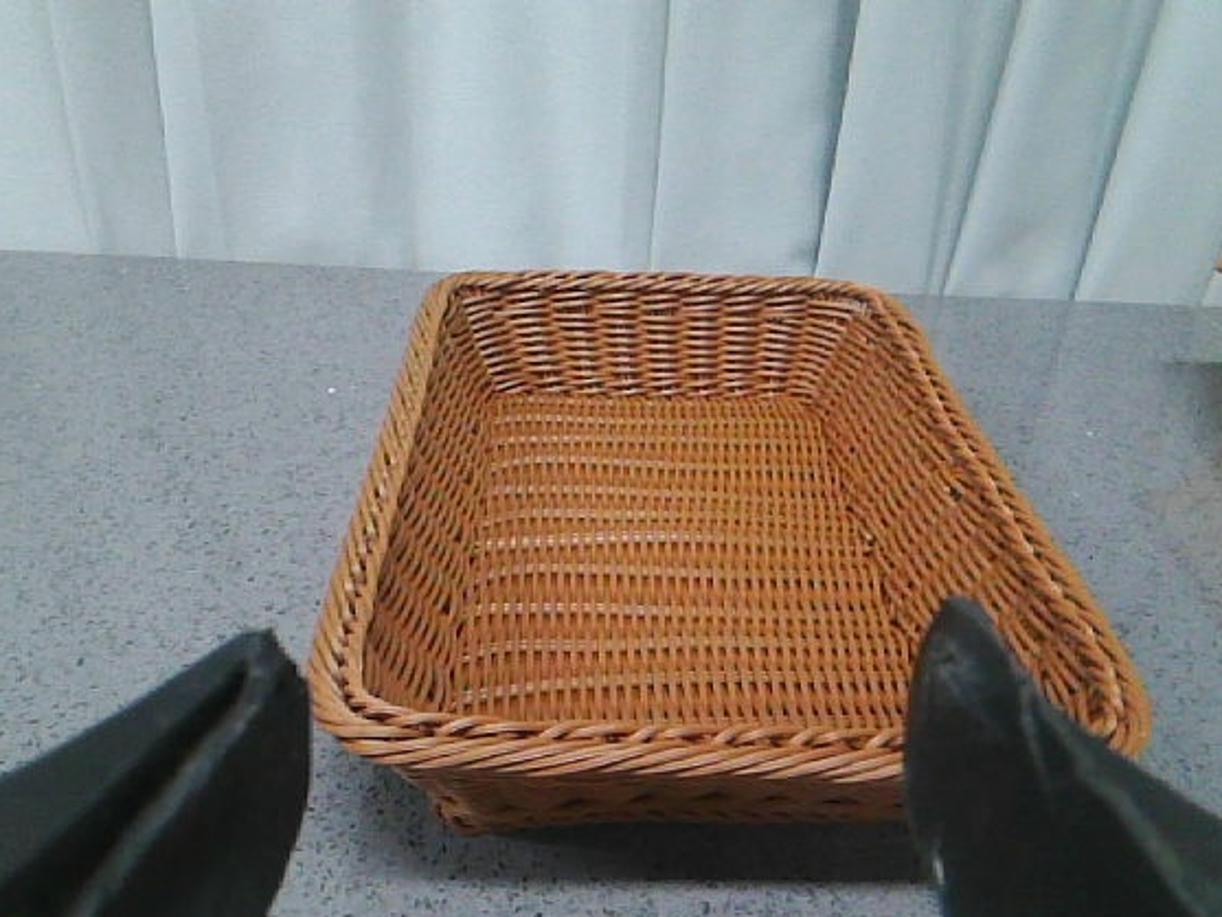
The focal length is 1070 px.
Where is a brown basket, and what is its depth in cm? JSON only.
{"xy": [670, 516], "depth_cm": 47.6}
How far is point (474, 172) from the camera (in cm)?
69.9
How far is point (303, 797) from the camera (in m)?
0.105
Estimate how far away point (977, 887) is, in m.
0.094
